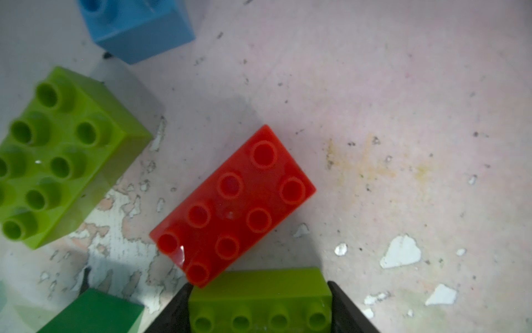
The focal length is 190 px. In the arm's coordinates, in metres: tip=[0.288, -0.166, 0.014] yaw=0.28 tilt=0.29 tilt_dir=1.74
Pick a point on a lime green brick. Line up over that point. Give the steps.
Lime green brick: at (259, 305)
Where the gripper would land: (260, 284)
Error right in the picture ≈ -0.001 m
Error up in the picture ≈ 0.004 m
Picture right, in the arm's axes = (cos(yaw), sin(yaw)) = (cos(0.28), sin(0.28)) = (0.961, 0.276)
Picture up, in the arm's axes = (-sin(yaw), cos(yaw)) = (-0.276, 0.961)
Move = error right × picture right + error up × picture up = -0.001 × (0.961, 0.276) + 0.004 × (-0.276, 0.961) = (-0.002, 0.004) m
Goal = tip + move = (0.288, -0.166) + (-0.002, 0.004) = (0.286, -0.162) m
Distance to move = √((-0.002)² + 0.004²) = 0.004 m
Lined up before moving (within 0.02 m)? 0.004 < 0.02, so yes
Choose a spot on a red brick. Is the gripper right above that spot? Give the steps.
Red brick: at (233, 207)
Where the gripper would land: (260, 284)
Error right in the picture ≈ -0.011 m
Error up in the picture ≈ 0.044 m
Picture right, in the arm's axes = (cos(yaw), sin(yaw)) = (cos(0.28), sin(0.28)) = (0.961, 0.276)
Picture up, in the arm's axes = (-sin(yaw), cos(yaw)) = (-0.276, 0.961)
Move = error right × picture right + error up × picture up = -0.011 × (0.961, 0.276) + 0.044 × (-0.276, 0.961) = (-0.023, 0.039) m
Goal = tip + move = (0.288, -0.166) + (-0.023, 0.039) = (0.265, -0.127) m
Distance to move = √((-0.023)² + 0.039²) = 0.045 m
Lined up (within 0.02 m)? 0.045 ≥ 0.02, so no
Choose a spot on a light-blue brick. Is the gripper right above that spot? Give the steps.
Light-blue brick: at (137, 25)
Where the gripper would land: (260, 284)
Error right in the picture ≈ -0.041 m
Error up in the picture ≈ 0.102 m
Picture right, in the arm's axes = (cos(yaw), sin(yaw)) = (cos(0.28), sin(0.28)) = (0.961, 0.276)
Picture up, in the arm's axes = (-sin(yaw), cos(yaw)) = (-0.276, 0.961)
Move = error right × picture right + error up × picture up = -0.041 × (0.961, 0.276) + 0.102 × (-0.276, 0.961) = (-0.068, 0.087) m
Goal = tip + move = (0.288, -0.166) + (-0.068, 0.087) = (0.220, -0.079) m
Distance to move = √((-0.068)² + 0.087²) = 0.110 m
Lined up (within 0.02 m)? 0.110 ≥ 0.02, so no
